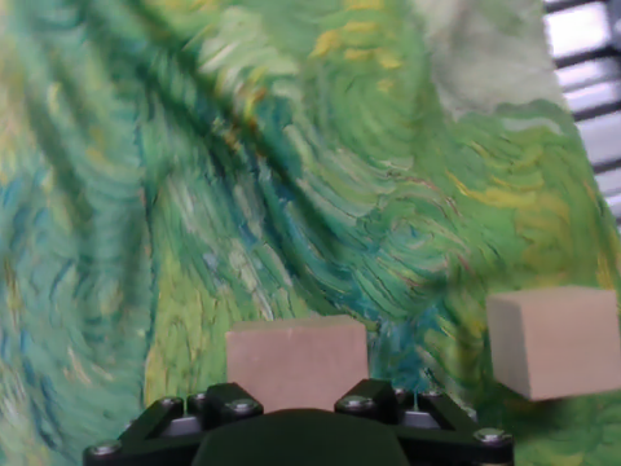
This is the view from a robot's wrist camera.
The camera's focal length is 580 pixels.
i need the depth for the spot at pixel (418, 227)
roughly 15.9 inches
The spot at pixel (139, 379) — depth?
roughly 15.3 inches
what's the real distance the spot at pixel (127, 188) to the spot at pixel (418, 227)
roughly 7.8 inches
